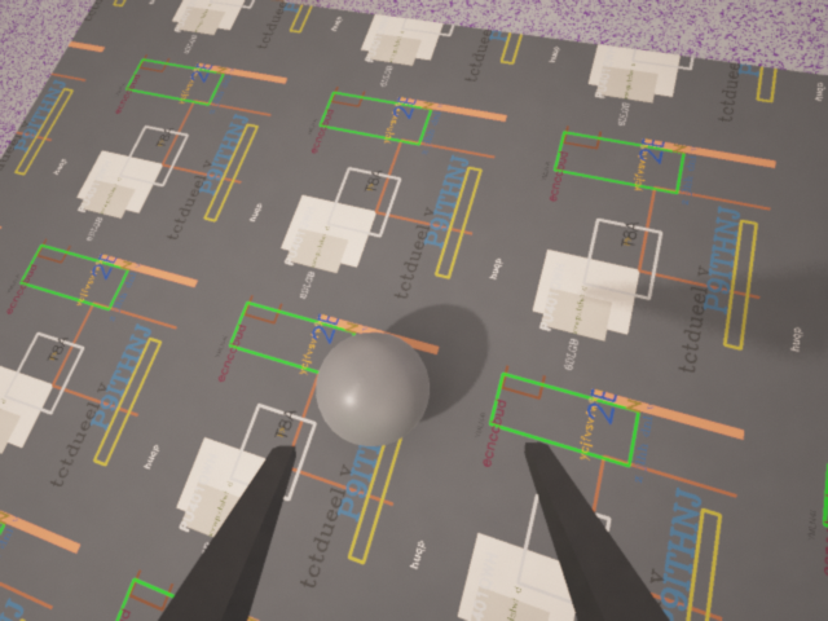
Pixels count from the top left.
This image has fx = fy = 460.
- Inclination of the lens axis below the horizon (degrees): 72 deg
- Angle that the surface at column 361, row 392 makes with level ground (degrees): 10 deg
